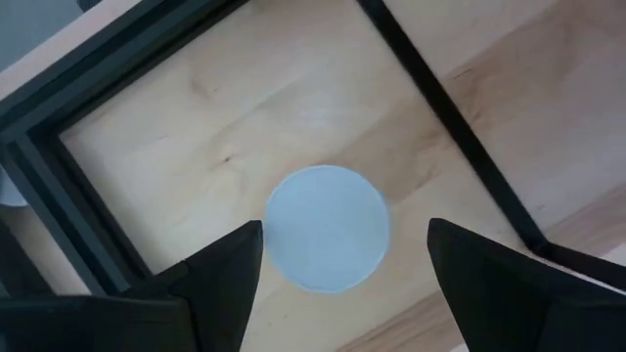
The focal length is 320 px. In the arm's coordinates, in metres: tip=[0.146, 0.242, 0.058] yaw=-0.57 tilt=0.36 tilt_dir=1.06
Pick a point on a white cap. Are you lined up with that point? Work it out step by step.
White cap: at (328, 242)
Going straight down, the gripper lands at: (345, 234)
Offset right in the image ≈ -0.006 m
Offset up in the image ≈ -0.002 m
Image right, in the arm's axes = (cos(yaw), sin(yaw)) = (cos(-0.57), sin(-0.57)) = (0.842, -0.540)
Image up, in the arm's axes = (-sin(yaw), cos(yaw)) = (0.540, 0.842)
Move = offset right × image right + offset up × image up = -0.006 × (0.842, -0.540) + (-0.002) × (0.540, 0.842) = (-0.006, 0.002) m
Target = tip + move = (0.146, 0.242) + (-0.006, 0.002) = (0.140, 0.244) m
Length of the move = √((-0.006)² + 0.002²) = 0.006 m
Lined up (within 0.02 m)? 0.006 < 0.02, so yes
